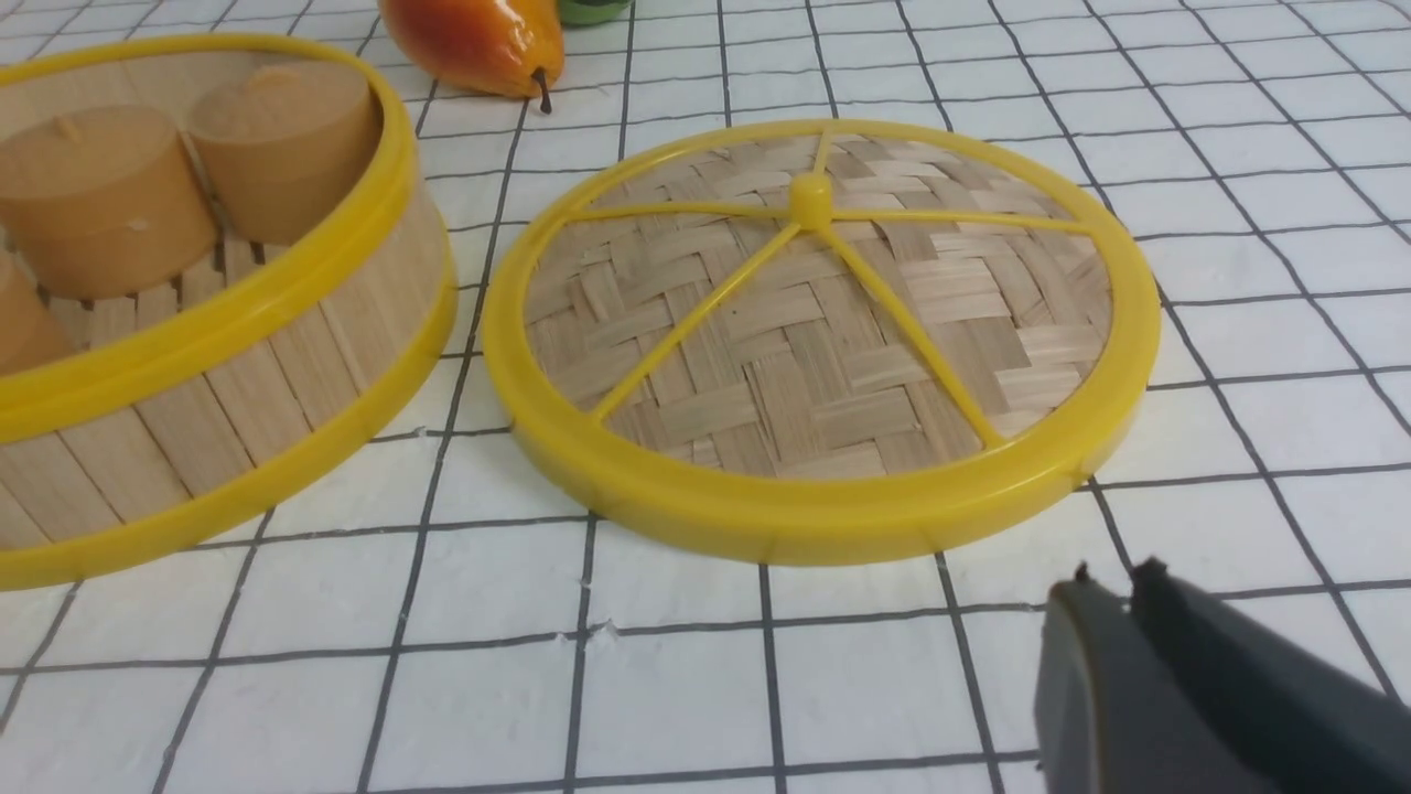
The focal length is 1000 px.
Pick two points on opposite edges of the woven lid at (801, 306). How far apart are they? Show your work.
Real span: about 18.5 cm
Endpoints: (526, 306), (1111, 306)
Span in pixels = 1111 - 526 = 585 px
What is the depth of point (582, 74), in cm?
49.5
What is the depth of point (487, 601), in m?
0.265
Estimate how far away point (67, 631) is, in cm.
26.7
